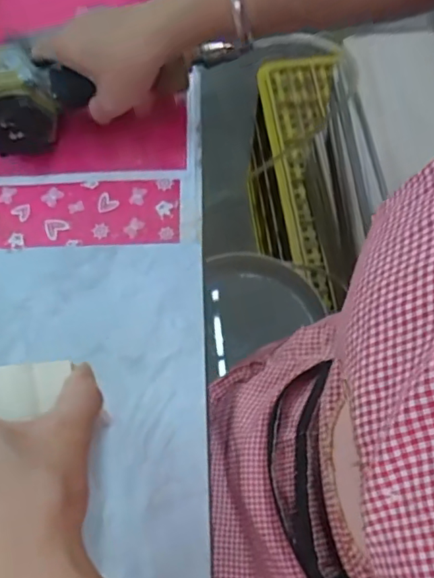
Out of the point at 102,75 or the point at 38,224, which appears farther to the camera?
the point at 38,224

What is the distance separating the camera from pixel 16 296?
0.45 meters

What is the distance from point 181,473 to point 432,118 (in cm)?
53.9

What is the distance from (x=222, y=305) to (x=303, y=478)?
0.77 m

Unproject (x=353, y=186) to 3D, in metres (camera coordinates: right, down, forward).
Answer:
(0.188, -0.136, 0.753)

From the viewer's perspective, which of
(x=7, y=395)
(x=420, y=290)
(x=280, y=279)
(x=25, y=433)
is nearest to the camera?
(x=420, y=290)

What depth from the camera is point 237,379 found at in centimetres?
48.4

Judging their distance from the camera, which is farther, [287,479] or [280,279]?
[280,279]

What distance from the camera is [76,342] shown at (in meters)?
0.42

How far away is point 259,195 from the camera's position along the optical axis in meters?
1.25

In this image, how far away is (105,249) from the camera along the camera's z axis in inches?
18.38

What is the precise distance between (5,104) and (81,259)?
0.475 ft

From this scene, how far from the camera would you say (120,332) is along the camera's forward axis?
16.94 inches

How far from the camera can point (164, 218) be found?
494 mm

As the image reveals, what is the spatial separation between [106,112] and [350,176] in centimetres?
39.8

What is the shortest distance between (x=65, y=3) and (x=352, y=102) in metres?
0.36

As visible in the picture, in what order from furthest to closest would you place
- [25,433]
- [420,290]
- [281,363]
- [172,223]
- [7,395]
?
1. [172,223]
2. [281,363]
3. [7,395]
4. [25,433]
5. [420,290]

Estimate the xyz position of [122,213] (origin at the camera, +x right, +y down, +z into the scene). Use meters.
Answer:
(-0.089, -0.066, 0.497)

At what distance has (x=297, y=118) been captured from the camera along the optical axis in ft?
3.53

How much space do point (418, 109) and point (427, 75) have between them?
0.04 metres

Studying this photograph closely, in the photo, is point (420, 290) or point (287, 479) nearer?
point (420, 290)

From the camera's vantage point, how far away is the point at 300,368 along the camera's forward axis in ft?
1.37

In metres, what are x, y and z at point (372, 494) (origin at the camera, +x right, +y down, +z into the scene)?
(0.060, 0.080, 0.192)
